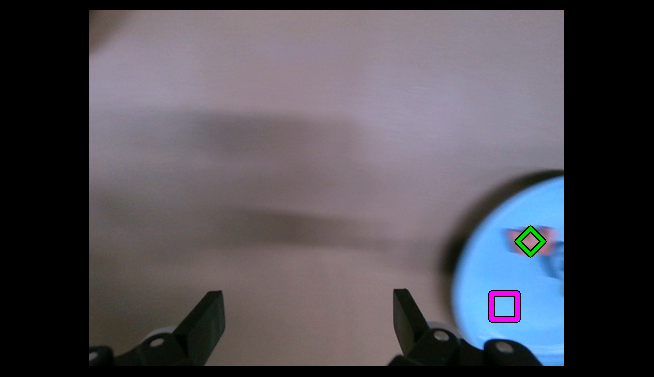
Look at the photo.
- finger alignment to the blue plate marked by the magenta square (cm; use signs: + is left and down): (-17.9, 6.3)
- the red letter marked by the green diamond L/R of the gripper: right
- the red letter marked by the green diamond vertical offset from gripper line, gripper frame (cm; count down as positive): -0.4
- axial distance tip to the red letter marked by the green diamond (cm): 8.4
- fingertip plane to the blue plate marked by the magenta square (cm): 9.7
